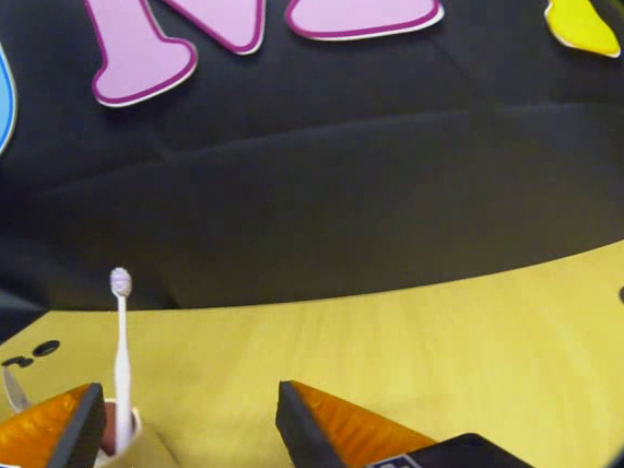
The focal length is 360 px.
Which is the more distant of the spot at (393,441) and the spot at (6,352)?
spot at (6,352)

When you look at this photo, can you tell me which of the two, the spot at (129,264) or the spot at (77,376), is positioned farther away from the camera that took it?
spot at (129,264)

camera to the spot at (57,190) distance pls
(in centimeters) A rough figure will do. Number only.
37

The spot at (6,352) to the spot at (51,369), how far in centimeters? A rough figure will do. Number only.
17

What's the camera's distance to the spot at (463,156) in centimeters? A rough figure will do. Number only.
35

